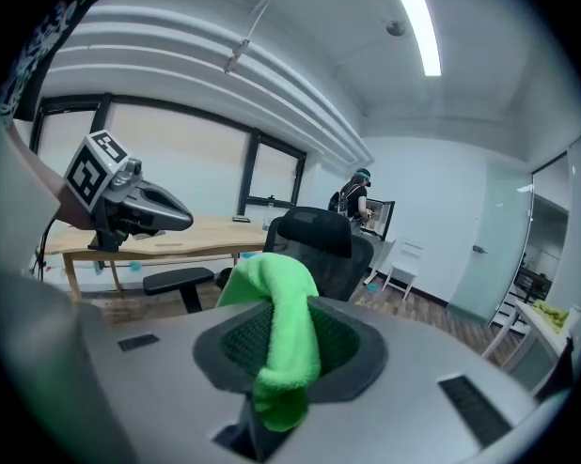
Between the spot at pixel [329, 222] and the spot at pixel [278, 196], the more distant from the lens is the spot at pixel [278, 196].
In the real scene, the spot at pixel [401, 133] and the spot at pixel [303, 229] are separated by 290 cm, point to point.
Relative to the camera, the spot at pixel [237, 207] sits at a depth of 178 cm.
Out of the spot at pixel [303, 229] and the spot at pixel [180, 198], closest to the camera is the spot at pixel [303, 229].
